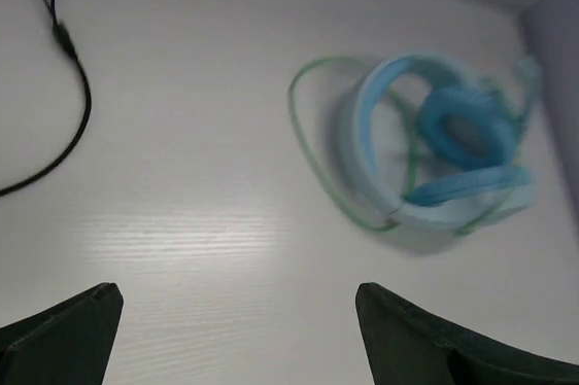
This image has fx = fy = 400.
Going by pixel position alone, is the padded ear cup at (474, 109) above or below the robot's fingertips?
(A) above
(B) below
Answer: A
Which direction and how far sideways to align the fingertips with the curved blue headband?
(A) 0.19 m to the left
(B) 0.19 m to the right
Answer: B
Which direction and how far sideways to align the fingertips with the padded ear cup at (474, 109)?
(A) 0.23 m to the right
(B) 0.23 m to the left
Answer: A
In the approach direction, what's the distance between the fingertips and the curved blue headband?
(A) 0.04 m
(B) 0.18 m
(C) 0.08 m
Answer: B
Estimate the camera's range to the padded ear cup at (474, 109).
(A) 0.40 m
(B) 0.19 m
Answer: A
